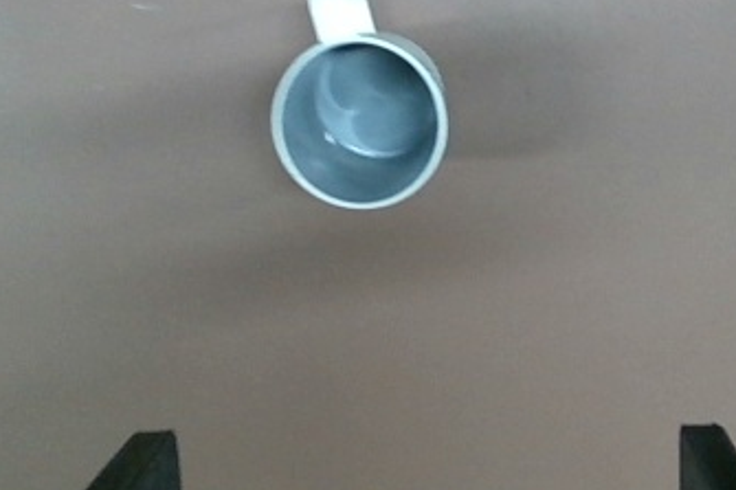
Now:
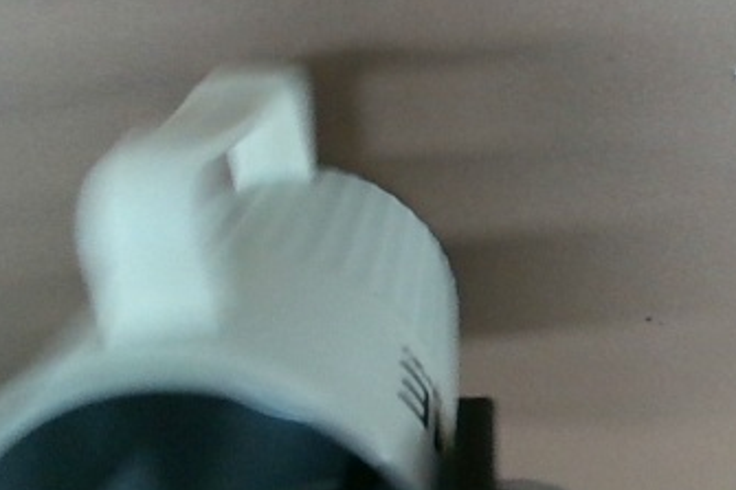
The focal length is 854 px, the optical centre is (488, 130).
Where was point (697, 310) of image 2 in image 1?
[559, 85]
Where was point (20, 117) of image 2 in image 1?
[249, 14]
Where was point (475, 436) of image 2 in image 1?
on the gripper
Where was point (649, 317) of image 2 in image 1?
[537, 90]
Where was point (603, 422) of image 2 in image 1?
[522, 148]
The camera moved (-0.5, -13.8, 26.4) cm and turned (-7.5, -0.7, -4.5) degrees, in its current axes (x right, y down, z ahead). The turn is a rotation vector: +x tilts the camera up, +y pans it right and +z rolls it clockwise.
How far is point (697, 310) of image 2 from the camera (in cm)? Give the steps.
Same point in image 1: (559, 85)
Lens distortion: small
With the camera's turn undone = (559, 85) rotated by (7.5, 0.7, 4.5) degrees = (578, -22)
Parallax in y = -22 - 310 = -332 px
Pixels from centre = -22 - 130 = -152 px
Depth = (focal length * move down - pixels from centre * move ahead) / parallax = (854 * (-13.8) - (-152) * 26.4) / (-332) = (-11785.2 - (-4012.8)) / (-332) = -7772.4 / (-332) = 23.4 cm
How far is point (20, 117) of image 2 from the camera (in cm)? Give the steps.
Same point in image 1: (249, 14)
Lens distortion: small
With the camera's turn undone = (249, 14) rotated by (7.5, 0.7, 4.5) degrees = (268, -121)
Parallax in x = 268 - 20 = 248 px
Pixels from centre = 268 - 488 = -220 px
Depth = (focal length * move right - pixels from centre * move ahead) / parallax = (854 * (-0.5) - (-220) * 26.4) / 248 = (-427 - (-5808)) / 248 = 5381 / 248 = 21.7 cm
